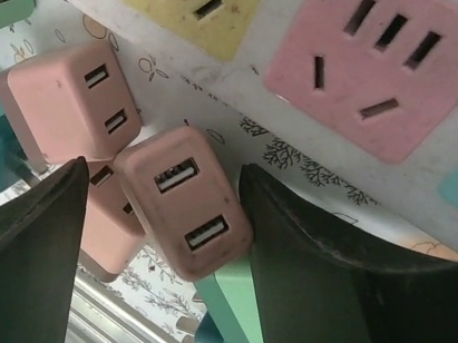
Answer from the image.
To keep a tool well away from the pink plug, on which side of the socket should it wait, left or right in the image?

Right

If you reflected this image in a mirror held along its side edge, would the reflection show the socket to the left or right of the pink plug?

Left

